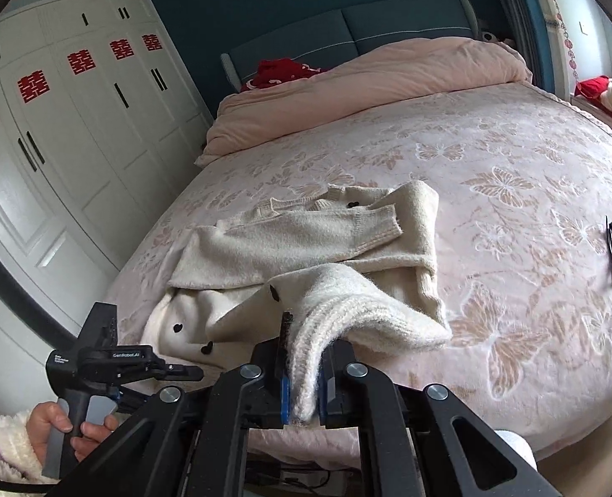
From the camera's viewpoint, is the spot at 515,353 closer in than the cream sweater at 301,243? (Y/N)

Y

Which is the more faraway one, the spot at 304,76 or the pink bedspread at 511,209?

spot at 304,76

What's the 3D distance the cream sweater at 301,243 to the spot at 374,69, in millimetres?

1033

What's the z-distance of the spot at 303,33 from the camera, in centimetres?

141.9

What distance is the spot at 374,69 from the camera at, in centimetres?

96.7

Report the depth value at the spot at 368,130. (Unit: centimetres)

79.0

